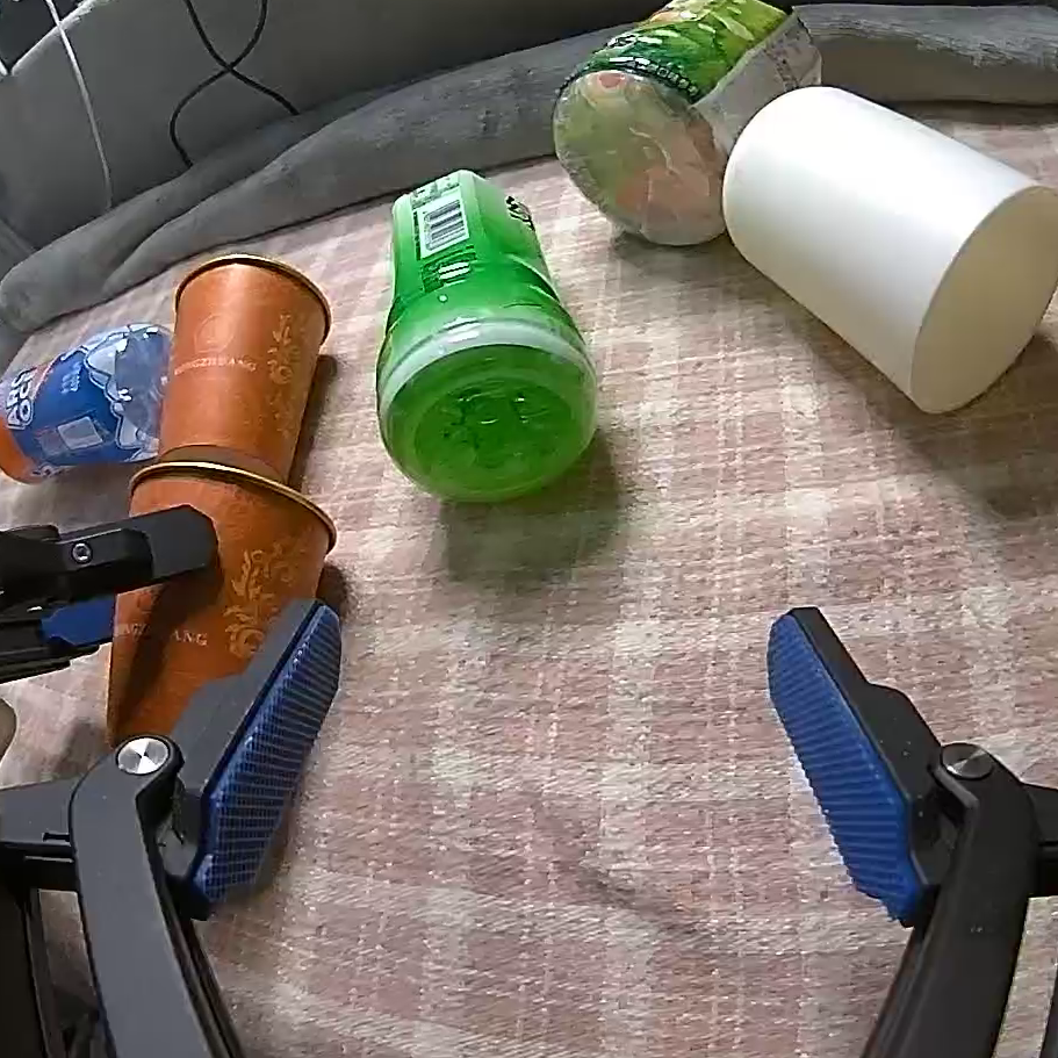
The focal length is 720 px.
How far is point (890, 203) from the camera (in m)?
0.16
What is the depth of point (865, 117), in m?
0.18
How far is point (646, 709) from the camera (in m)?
0.17
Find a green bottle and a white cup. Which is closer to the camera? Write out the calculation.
Green bottle: at (482, 368), depth: about 19.0 cm
White cup: at (921, 247), depth: about 15.4 cm
Depths: 15.4 < 19.0
Closer to the camera: white cup
